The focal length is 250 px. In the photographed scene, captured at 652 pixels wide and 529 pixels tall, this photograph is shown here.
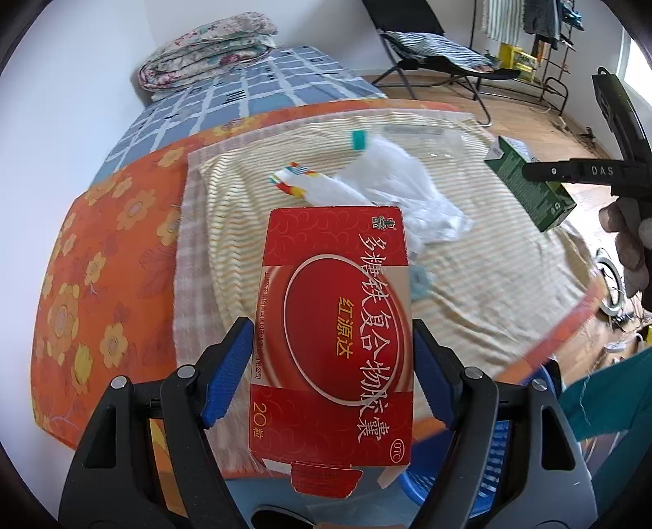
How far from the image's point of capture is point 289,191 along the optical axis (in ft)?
0.93

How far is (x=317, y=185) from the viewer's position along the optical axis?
0.26 meters

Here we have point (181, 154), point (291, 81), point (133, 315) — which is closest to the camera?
point (133, 315)

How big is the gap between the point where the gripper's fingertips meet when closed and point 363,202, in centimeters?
16.4

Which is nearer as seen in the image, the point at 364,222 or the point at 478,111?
the point at 364,222

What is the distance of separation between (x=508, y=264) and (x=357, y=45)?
71.87 inches

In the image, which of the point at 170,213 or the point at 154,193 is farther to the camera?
the point at 154,193

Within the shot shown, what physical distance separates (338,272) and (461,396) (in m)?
0.08

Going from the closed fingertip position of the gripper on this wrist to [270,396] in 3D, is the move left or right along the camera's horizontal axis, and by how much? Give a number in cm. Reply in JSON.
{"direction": "left", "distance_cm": 2.5}

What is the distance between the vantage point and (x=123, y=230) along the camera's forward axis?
34.2cm

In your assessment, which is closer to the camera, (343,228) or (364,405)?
(364,405)

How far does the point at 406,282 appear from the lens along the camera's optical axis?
11.3cm

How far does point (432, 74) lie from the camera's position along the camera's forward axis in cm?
150.0

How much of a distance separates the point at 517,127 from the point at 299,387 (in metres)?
1.85

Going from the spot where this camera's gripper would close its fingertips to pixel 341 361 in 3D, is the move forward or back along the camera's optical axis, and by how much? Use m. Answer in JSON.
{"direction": "back", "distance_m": 0.030}

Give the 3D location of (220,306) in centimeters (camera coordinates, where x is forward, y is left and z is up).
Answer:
(24.2, 11.2, -5.1)

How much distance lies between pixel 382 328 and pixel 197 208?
0.33 m

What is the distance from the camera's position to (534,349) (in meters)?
0.20

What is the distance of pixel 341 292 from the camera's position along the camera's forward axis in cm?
11.4

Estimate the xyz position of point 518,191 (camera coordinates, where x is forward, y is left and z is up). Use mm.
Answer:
(194, -194, 67)

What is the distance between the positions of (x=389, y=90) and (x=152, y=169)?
1.43m

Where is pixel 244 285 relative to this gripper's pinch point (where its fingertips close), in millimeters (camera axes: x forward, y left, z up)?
(125, 88, 4)

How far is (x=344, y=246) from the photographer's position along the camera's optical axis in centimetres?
12.3

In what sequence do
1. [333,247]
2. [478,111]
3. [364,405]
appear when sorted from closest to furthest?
[364,405] → [333,247] → [478,111]

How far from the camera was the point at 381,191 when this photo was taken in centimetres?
30.9

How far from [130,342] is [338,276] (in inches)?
11.83

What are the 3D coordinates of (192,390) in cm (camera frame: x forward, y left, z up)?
(6.4, 4.3, -4.3)
